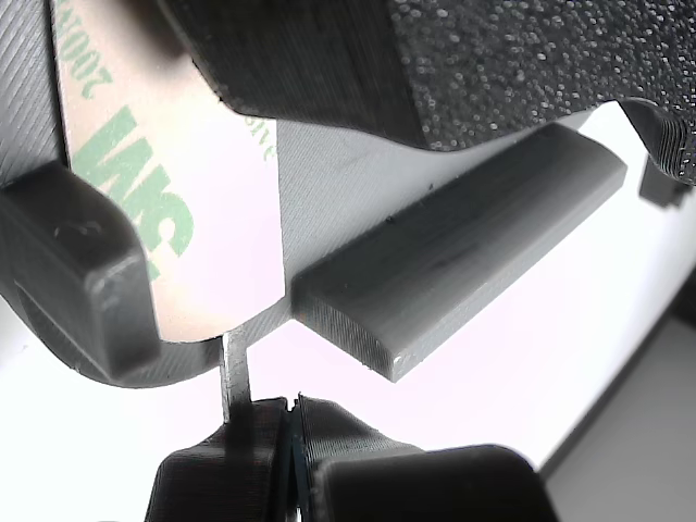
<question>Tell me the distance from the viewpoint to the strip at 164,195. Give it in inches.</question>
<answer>Its depth is about 3.5in.</answer>
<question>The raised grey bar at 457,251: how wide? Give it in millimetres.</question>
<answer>Probably around 23mm.</answer>
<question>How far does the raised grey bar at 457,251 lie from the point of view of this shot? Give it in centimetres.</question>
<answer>12.9cm or so.</answer>
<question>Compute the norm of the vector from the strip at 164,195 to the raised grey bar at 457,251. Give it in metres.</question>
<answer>Looks like 0.058m.</answer>
